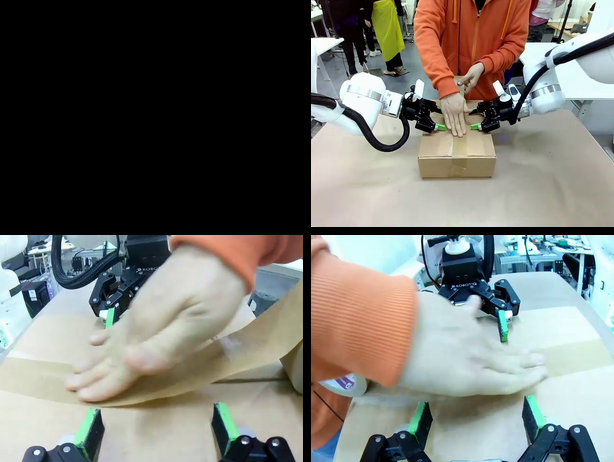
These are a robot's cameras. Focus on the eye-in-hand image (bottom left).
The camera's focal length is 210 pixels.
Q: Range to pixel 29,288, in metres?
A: 1.831 m
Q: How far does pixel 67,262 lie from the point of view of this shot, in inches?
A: 75.0 in
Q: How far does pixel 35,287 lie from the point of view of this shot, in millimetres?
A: 1872 mm
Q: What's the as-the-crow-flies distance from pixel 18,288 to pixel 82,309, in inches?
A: 10.2 in
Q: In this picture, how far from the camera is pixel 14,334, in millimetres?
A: 603 mm
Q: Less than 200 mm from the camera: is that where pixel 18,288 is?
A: no
